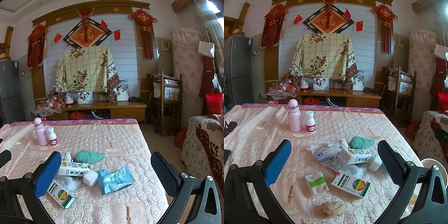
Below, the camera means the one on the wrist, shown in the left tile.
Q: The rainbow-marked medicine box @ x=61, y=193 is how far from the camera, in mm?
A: about 215 millimetres
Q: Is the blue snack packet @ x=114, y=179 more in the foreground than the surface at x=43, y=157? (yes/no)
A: yes
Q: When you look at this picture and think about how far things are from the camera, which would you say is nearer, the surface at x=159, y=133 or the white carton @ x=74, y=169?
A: the white carton @ x=74, y=169
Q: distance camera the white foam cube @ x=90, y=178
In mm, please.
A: about 270 millimetres
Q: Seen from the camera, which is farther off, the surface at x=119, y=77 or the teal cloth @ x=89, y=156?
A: the surface at x=119, y=77
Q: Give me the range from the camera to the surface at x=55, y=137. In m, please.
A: about 0.509 metres
